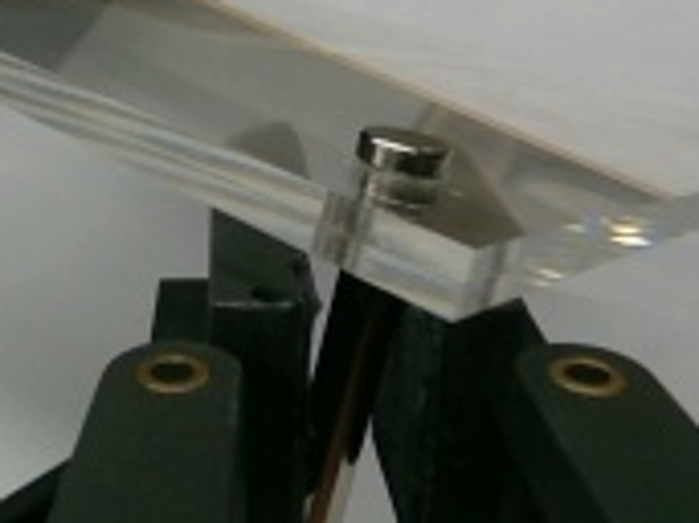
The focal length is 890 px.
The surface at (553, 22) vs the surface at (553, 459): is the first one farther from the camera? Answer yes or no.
yes
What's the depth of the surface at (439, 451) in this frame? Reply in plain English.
It's about 8.2 centimetres away.
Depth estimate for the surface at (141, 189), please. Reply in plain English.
About 35.0 centimetres.
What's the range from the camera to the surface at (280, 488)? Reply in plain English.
I'd say 8.3 centimetres.
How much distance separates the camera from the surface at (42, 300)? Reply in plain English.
Approximately 30.7 centimetres.
